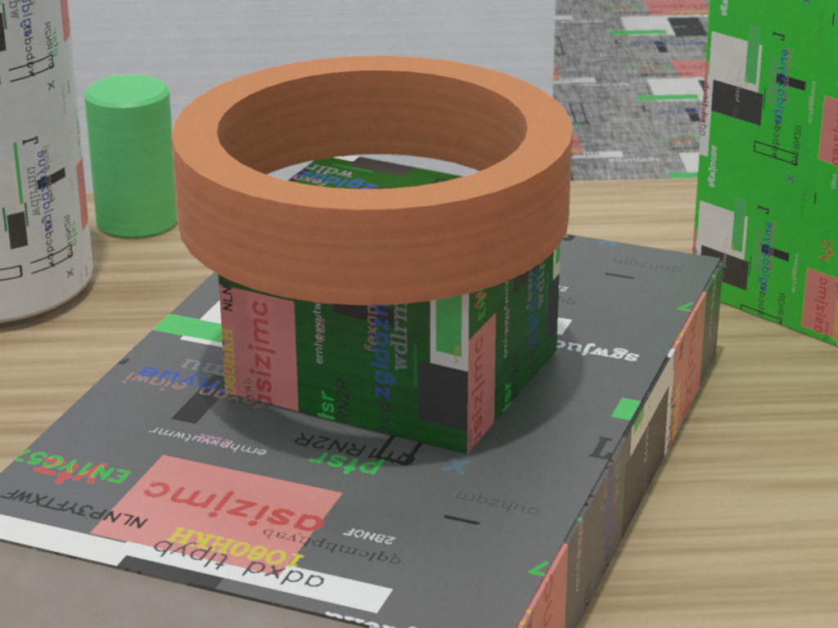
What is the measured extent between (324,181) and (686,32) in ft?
8.230

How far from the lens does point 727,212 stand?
1.946 feet

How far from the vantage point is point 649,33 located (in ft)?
9.632

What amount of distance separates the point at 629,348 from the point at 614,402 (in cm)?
2.9

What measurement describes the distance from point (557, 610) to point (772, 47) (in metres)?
0.203

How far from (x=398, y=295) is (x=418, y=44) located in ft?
4.263

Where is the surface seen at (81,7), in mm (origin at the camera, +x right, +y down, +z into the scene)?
(-296, -269, 1683)

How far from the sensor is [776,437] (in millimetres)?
537

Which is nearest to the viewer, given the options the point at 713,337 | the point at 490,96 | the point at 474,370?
the point at 474,370

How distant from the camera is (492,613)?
1.354 ft

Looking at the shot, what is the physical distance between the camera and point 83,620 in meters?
0.443

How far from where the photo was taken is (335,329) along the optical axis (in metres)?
0.470

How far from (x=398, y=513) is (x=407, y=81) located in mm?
122

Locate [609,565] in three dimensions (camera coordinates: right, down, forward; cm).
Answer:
(4.8, 6.3, 48.3)

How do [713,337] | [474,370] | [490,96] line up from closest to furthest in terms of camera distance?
[474,370] < [490,96] < [713,337]

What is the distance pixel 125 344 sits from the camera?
0.586 meters

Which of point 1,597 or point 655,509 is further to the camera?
point 655,509

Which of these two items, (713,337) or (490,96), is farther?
(713,337)

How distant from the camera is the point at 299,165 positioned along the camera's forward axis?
1.765 metres

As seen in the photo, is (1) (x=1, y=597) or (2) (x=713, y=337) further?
(2) (x=713, y=337)

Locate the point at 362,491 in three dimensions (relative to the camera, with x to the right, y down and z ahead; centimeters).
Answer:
(-1.3, 4.2, 45.5)

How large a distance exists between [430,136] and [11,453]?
0.478ft

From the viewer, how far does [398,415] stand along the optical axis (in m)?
0.472
